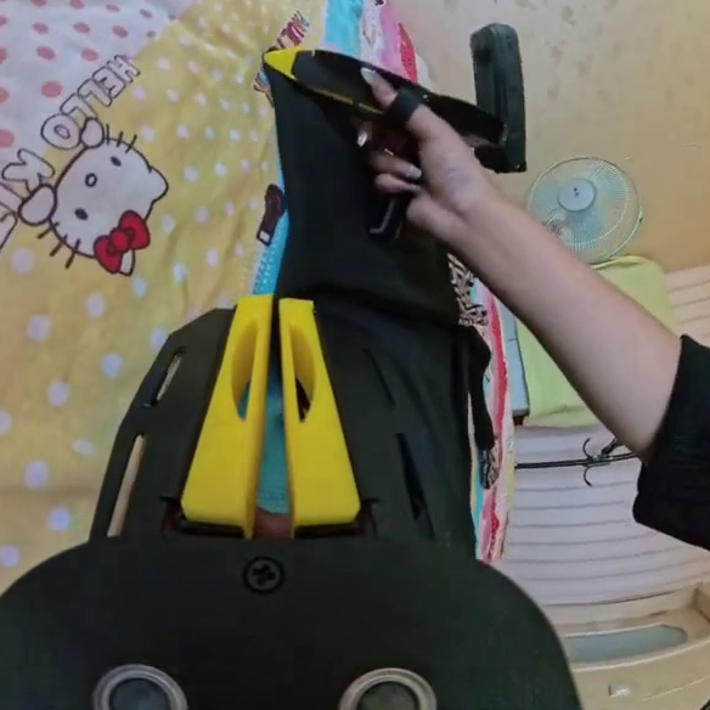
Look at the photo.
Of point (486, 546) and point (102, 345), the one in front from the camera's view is point (102, 345).
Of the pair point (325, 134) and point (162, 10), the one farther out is point (325, 134).
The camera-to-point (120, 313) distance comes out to 4.0 inches.
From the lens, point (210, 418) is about 3.0 inches away.
